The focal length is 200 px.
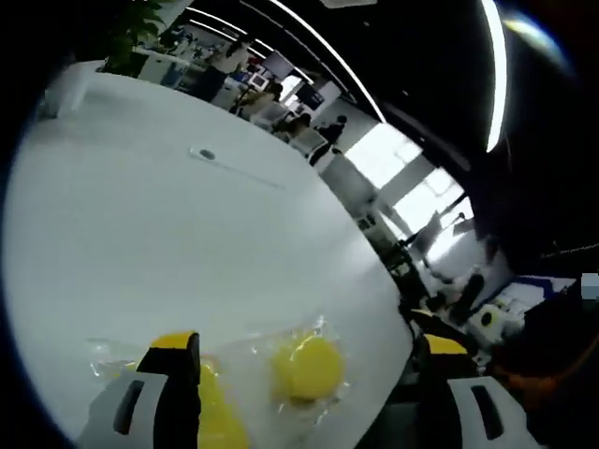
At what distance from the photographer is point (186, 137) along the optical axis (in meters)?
0.356

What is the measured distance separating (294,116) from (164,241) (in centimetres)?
368.2

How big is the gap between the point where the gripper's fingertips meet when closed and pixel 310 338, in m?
0.100

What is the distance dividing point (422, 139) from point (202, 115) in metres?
4.971

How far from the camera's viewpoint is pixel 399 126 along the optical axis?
4.340 metres

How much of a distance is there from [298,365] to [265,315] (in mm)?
83

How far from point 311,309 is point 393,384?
255 millimetres

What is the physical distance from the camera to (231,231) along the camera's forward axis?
11.39 inches

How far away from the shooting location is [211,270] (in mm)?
219

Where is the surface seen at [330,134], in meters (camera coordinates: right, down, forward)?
(0.367, -1.898, 3.071)

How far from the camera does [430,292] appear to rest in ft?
2.410

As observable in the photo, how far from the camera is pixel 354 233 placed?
2.535ft

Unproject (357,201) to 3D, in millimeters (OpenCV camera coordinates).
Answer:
(383, -338, 1554)

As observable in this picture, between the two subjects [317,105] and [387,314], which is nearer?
[387,314]

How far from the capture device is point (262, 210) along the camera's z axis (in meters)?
0.394

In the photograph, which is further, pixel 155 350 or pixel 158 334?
pixel 158 334

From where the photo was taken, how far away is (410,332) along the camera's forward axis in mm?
549

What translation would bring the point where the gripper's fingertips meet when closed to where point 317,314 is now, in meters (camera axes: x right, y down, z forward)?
(0.015, 0.065, 0.182)

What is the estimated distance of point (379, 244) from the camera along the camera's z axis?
2.229 m

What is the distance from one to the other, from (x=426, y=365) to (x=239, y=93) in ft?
10.686

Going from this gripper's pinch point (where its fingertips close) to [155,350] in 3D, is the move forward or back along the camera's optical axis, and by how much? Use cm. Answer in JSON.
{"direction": "back", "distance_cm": 6.3}

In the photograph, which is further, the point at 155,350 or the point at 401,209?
the point at 401,209

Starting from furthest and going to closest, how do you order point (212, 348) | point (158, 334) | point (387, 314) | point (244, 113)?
point (244, 113)
point (387, 314)
point (212, 348)
point (158, 334)

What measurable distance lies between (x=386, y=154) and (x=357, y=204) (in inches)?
162.63

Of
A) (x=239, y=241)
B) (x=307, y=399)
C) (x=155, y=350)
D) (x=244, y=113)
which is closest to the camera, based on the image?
(x=155, y=350)

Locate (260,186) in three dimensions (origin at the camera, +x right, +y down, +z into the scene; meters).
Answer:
(-0.119, -0.138, 0.459)

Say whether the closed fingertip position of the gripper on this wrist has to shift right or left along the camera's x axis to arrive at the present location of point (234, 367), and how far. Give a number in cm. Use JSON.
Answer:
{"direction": "left", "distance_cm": 7.2}
